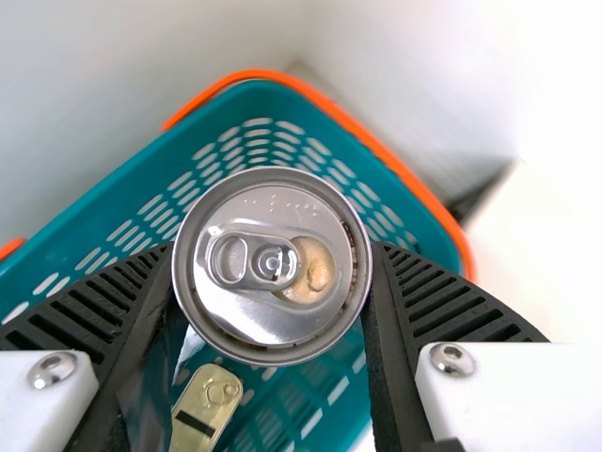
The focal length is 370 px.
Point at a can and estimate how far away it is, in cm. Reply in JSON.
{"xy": [273, 263], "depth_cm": 10.5}
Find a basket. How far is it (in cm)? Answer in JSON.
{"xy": [258, 118], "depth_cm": 35.8}
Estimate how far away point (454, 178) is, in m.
0.492
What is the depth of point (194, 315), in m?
0.102
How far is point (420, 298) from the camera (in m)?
0.095
